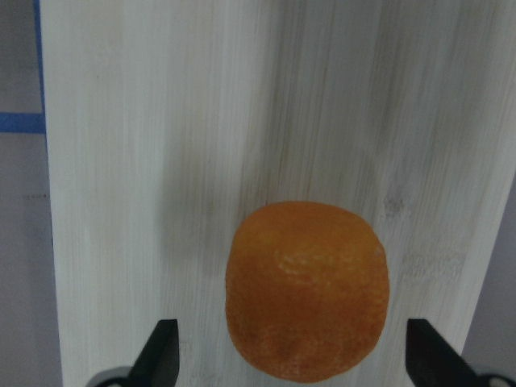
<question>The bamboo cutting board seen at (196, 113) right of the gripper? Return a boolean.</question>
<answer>False</answer>
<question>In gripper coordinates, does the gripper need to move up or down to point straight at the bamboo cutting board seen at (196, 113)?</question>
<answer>Up</answer>
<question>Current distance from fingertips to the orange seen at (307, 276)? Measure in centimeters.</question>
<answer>Approximately 3.8 centimeters</answer>
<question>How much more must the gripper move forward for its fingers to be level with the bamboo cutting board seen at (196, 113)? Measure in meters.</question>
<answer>Approximately 0.027 meters</answer>
